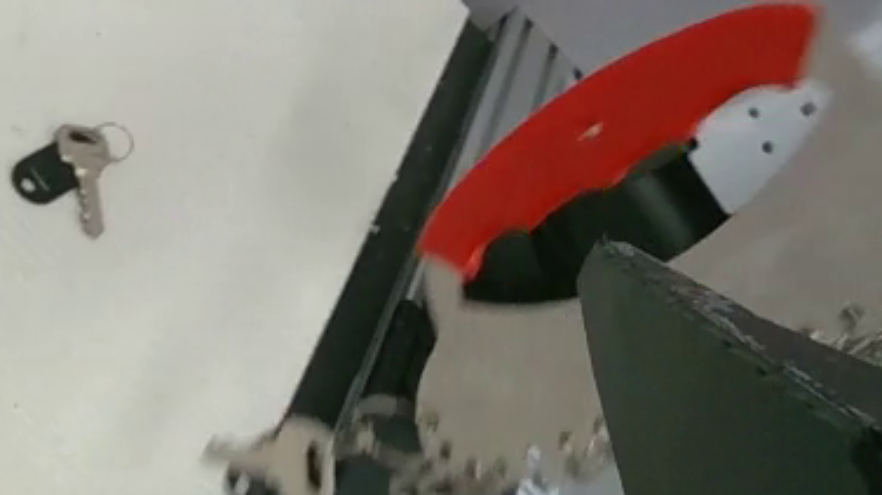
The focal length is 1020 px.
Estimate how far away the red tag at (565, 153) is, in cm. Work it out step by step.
Real span ≈ 11.4 cm
Opposite edges: (421, 239), (813, 8)
Span in the image = √((813 − 421)² + (239 − 8)²) = 455 px
Distance from the camera = focal length × real span / span in the image = 1020 × 11.4 / 455 = 25.6 cm
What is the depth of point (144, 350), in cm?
41.9
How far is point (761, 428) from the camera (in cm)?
9.3
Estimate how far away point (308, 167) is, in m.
0.546
